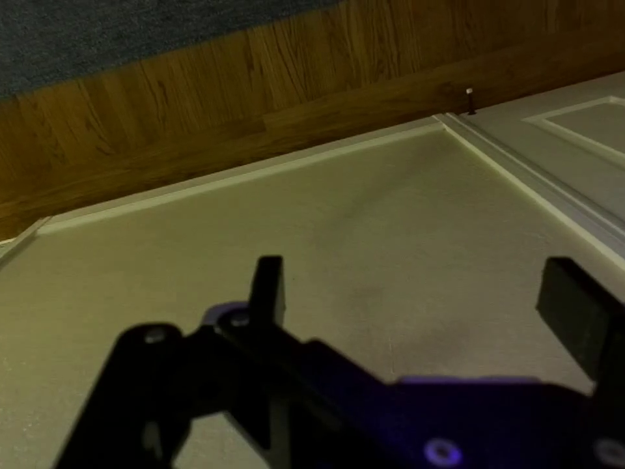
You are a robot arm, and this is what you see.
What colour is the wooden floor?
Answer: The wooden floor is brown.
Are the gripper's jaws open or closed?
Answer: Open
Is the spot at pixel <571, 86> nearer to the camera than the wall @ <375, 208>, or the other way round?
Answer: wall @ <375, 208>
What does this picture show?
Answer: A dark gripper is held in front of a plain pale wall with white trim, with a wooden floor, a grey carpet or rug and part of a white panelled door seen at a tilted angle.
